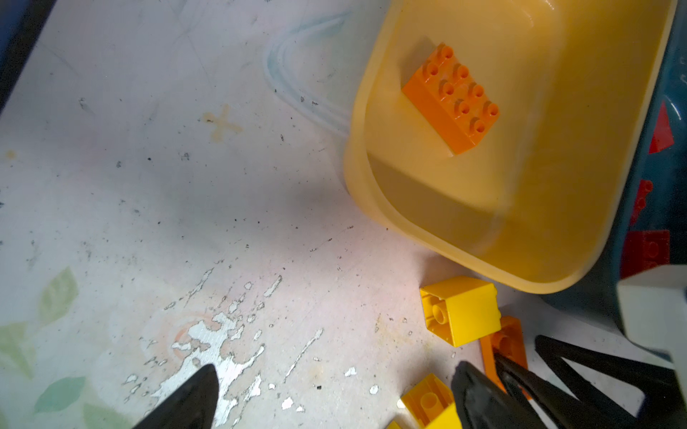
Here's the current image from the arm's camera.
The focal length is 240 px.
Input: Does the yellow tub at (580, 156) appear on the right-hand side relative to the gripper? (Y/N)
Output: Y.
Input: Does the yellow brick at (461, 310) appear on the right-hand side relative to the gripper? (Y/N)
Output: Y.
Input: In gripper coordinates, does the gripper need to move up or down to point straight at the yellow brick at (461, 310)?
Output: down
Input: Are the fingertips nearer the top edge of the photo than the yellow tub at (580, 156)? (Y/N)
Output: N.
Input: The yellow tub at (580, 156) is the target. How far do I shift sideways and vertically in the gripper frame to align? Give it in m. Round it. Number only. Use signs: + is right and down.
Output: 0.17, -0.06
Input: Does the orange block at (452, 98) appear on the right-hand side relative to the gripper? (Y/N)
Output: Y.
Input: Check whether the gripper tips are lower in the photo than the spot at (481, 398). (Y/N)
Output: N.
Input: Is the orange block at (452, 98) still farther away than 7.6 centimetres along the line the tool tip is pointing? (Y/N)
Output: Y.
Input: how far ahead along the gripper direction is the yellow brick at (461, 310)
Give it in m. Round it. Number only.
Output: 0.06
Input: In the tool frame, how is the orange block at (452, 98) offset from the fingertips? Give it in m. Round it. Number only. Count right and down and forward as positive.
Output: 0.08, -0.09, 0.12
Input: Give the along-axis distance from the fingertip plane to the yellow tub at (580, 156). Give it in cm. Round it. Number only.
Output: 11
